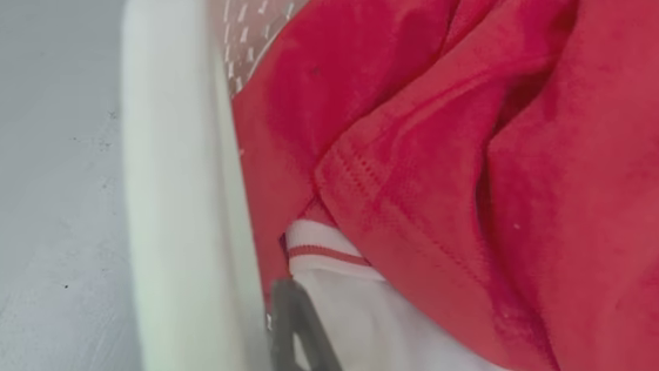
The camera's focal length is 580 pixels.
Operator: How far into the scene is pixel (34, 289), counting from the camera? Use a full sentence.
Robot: The camera sees pixel (34, 289) at a depth of 37.2 centimeters.
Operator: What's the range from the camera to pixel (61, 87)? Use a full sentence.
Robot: Pixel (61, 87) sits 37.1 centimeters from the camera.
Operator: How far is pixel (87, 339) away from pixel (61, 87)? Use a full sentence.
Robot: As the crow flies, pixel (87, 339) to pixel (61, 87) is 17.1 centimeters.
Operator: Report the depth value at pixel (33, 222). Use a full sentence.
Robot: The camera sees pixel (33, 222) at a depth of 37.2 centimeters.
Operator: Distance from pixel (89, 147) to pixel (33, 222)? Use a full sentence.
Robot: The estimated distance from pixel (89, 147) to pixel (33, 222) is 6.5 centimeters.
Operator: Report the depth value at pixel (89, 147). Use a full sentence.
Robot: By my estimate, pixel (89, 147) is 37.6 centimeters from the camera.
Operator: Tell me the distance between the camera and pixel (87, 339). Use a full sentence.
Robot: Pixel (87, 339) has a depth from the camera of 37.5 centimeters.
